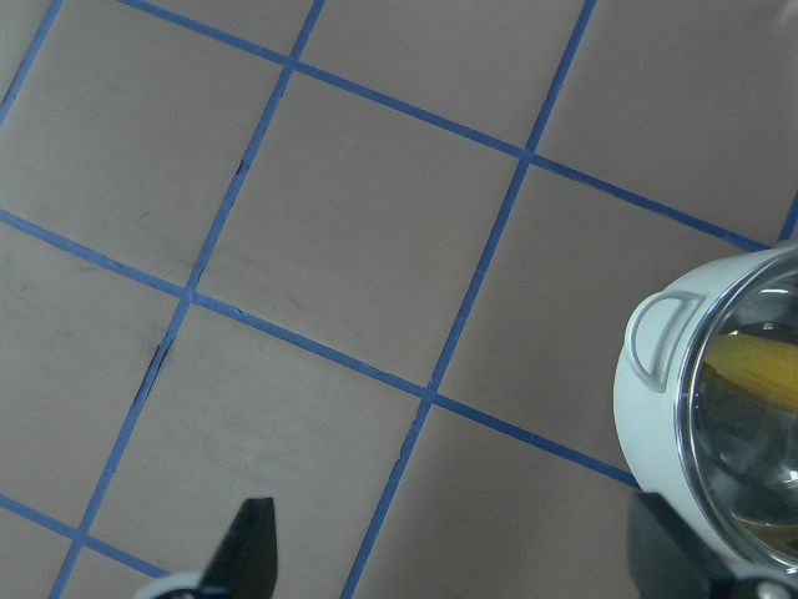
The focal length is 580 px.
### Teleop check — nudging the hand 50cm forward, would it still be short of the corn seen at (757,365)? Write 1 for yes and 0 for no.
0

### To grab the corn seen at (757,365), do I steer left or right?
right

